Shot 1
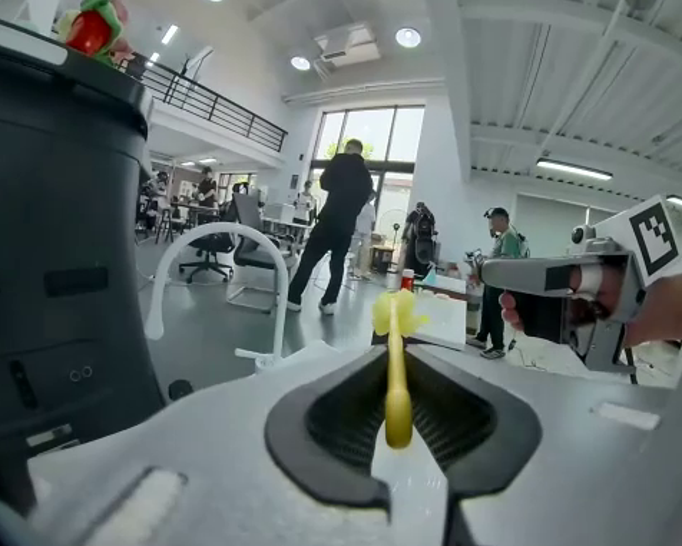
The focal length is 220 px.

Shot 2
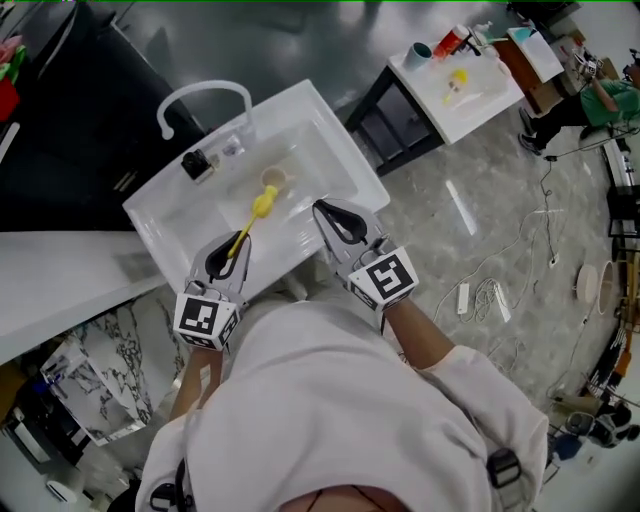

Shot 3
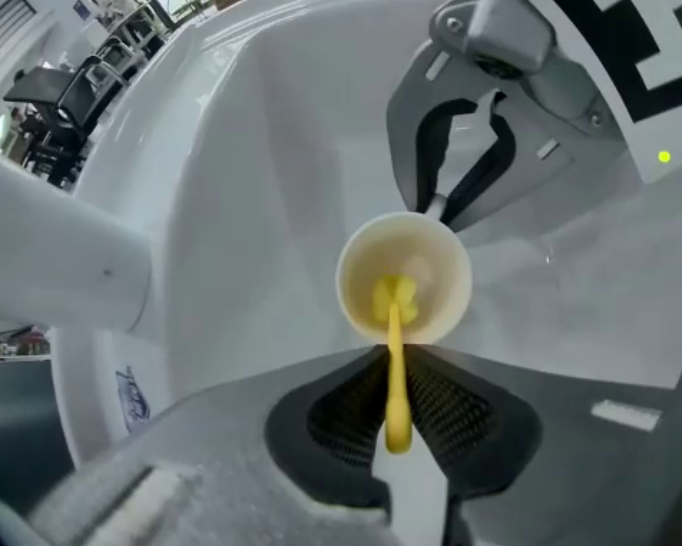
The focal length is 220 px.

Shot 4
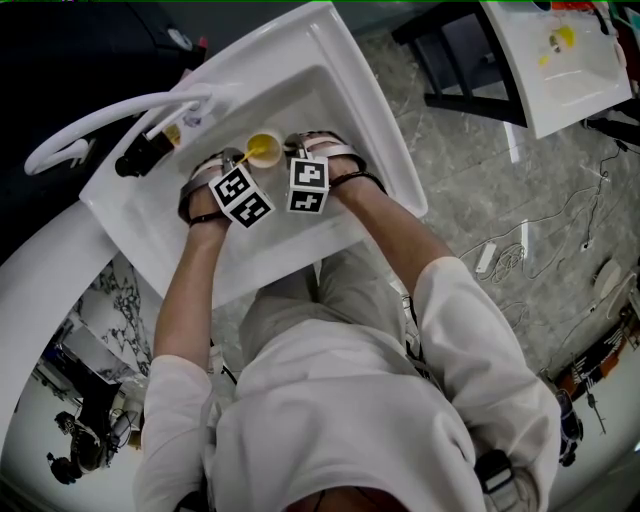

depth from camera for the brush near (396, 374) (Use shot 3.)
0.11 meters

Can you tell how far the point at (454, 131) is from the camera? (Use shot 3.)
0.18 meters

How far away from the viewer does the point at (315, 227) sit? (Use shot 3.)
0.21 meters

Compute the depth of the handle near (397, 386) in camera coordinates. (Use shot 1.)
0.09 meters

